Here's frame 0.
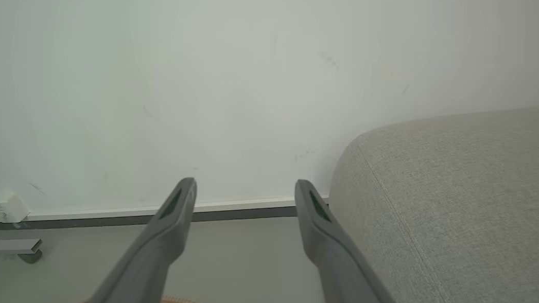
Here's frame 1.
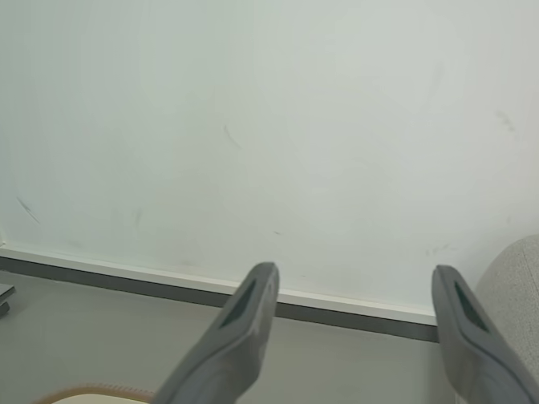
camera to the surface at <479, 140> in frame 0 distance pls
13.2 inches.

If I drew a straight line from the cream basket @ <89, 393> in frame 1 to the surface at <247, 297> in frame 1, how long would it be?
The distance is about 19.7 inches.

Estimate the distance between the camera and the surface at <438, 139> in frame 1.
21.7 inches, roughly.

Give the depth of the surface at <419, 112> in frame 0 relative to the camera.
It's 22.9 inches away.

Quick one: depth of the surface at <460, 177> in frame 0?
Maybe 11.4 inches.

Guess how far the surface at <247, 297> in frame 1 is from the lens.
About 3.8 inches.

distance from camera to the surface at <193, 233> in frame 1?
The camera is 31.3 inches from the surface at <193, 233> in frame 1.

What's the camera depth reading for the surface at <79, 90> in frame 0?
Roughly 22.1 inches from the viewpoint.

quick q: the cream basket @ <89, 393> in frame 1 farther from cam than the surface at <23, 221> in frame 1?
no

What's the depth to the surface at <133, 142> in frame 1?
29.8 inches.

